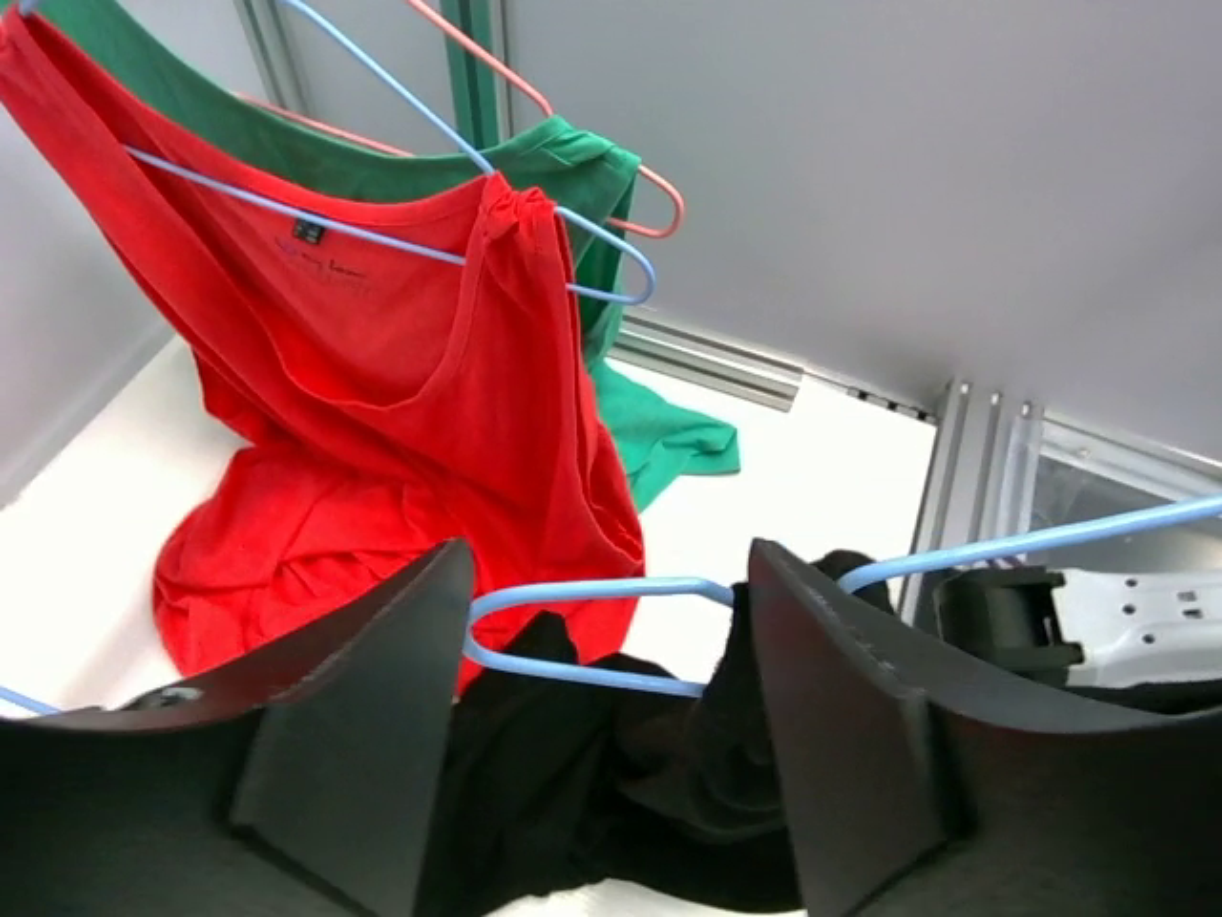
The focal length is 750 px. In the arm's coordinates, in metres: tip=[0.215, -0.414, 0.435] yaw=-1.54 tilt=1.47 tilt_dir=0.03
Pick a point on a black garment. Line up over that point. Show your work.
Black garment: pixel (575, 784)
Where the gripper would land: (593, 827)
Error right in the picture ~ -0.012 m
Error up in the picture ~ 0.024 m
Picture right, in the arm's axes = (cos(yaw), sin(yaw)) = (cos(-1.54), sin(-1.54)) = (0.031, -1.000)
Picture up, in the arm's axes = (-sin(yaw), cos(yaw)) = (1.000, 0.031)
Move = error right * picture right + error up * picture up = -0.012 * (0.031, -1.000) + 0.024 * (1.000, 0.031) = (0.024, 0.013) m
Goal = tip + move = (0.215, -0.414) + (0.024, 0.013) = (0.239, -0.401) m
Distance to move = sqrt(0.024**2 + 0.013**2) = 0.027 m
Lined up to begin with (within 0.02 m)? 0.027 >= 0.02, so no
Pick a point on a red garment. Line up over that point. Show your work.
Red garment: pixel (409, 392)
Where the gripper would land: (593, 827)
Error right in the picture ~ -0.124 m
Error up in the picture ~ 0.236 m
Picture right, in the arm's axes = (cos(yaw), sin(yaw)) = (cos(-1.54), sin(-1.54)) = (0.031, -1.000)
Picture up, in the arm's axes = (-sin(yaw), cos(yaw)) = (1.000, 0.031)
Move = error right * picture right + error up * picture up = -0.124 * (0.031, -1.000) + 0.236 * (1.000, 0.031) = (0.232, 0.131) m
Goal = tip + move = (0.215, -0.414) + (0.232, 0.131) = (0.447, -0.283) m
Distance to move = sqrt(0.232**2 + 0.131**2) = 0.266 m
Lined up to begin with (within 0.02 m)? 0.266 >= 0.02, so no
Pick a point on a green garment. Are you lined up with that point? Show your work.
Green garment: pixel (587, 172)
Where the gripper would land: (593, 827)
Error right in the picture ~ -0.011 m
Error up in the picture ~ 0.267 m
Picture right, in the arm's axes = (cos(yaw), sin(yaw)) = (cos(-1.54), sin(-1.54)) = (0.031, -1.000)
Picture up, in the arm's axes = (-sin(yaw), cos(yaw)) = (1.000, 0.031)
Move = error right * picture right + error up * picture up = -0.011 * (0.031, -1.000) + 0.267 * (1.000, 0.031) = (0.267, 0.019) m
Goal = tip + move = (0.215, -0.414) + (0.267, 0.019) = (0.482, -0.395) m
Distance to move = sqrt(0.267**2 + 0.019**2) = 0.268 m
Lined up (within 0.02 m)? 0.268 >= 0.02, so no
